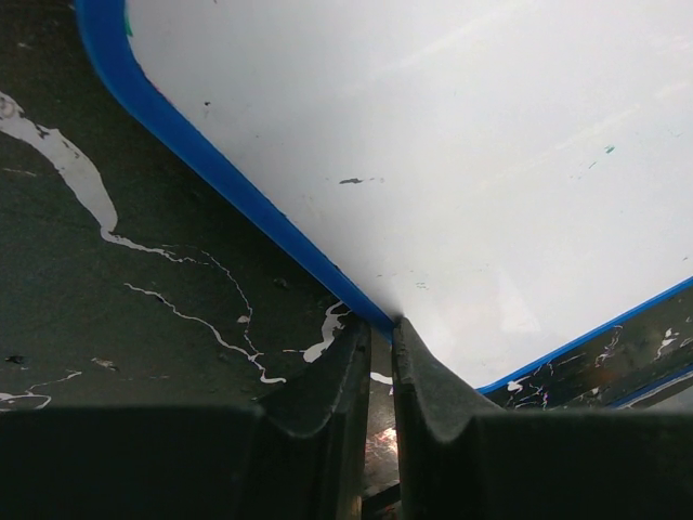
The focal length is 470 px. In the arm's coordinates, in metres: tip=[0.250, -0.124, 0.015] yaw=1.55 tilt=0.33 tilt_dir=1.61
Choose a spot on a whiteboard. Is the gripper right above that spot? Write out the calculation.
Whiteboard: pixel (526, 157)
Spot straight below the gripper: (377, 319)
Gap right in the image ~ 0.039 m
Gap up in the image ~ 0.055 m
Image right, in the arm's axes = (cos(yaw), sin(yaw)) = (cos(1.55), sin(1.55)) = (0.021, 1.000)
Image up, in the arm's axes = (-sin(yaw), cos(yaw)) = (-1.000, 0.021)
Move = gap right * image right + gap up * image up = 0.039 * (0.021, 1.000) + 0.055 * (-1.000, 0.021) = (-0.054, 0.040) m
Goal = tip + move = (0.250, -0.124) + (-0.054, 0.040) = (0.196, -0.084) m
Length of the move = sqrt((-0.054)**2 + 0.040**2) = 0.067 m
Lined up (within 0.02 m)? 0.067 >= 0.02, so no
